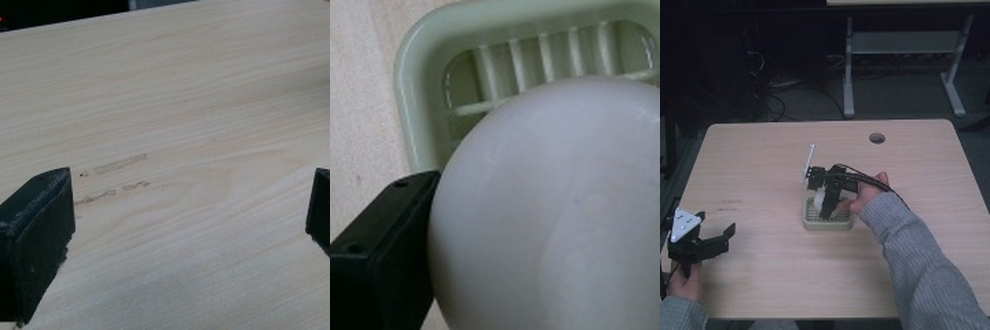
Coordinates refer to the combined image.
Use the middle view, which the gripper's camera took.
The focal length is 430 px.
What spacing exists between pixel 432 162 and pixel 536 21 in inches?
1.79

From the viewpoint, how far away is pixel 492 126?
3.03 inches

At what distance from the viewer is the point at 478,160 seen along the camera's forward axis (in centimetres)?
7.6

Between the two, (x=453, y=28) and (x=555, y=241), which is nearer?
(x=555, y=241)

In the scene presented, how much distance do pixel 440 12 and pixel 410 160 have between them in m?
0.04

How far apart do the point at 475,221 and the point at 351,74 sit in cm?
9.5

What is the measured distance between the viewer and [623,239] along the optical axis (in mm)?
69

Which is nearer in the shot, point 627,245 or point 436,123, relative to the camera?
point 627,245

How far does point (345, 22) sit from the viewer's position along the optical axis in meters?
0.15

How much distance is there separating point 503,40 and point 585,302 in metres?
0.08

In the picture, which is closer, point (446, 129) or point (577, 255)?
point (577, 255)

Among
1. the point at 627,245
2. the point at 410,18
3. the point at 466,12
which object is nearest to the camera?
the point at 627,245

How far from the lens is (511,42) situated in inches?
4.85

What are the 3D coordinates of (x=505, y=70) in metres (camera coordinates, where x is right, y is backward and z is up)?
(0.004, -0.130, 0.028)

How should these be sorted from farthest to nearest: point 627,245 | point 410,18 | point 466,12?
point 410,18 → point 466,12 → point 627,245

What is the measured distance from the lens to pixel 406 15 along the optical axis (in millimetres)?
146

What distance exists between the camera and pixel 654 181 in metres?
0.07

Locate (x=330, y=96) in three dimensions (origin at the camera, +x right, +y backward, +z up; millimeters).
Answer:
(-54, -150, 23)

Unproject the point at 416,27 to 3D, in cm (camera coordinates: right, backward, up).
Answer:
(-2.0, -11.2, 3.5)

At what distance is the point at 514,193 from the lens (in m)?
0.07

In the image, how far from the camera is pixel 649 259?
0.07 meters

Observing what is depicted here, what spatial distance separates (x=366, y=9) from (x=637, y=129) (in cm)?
11.0

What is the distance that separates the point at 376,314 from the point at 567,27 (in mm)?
86
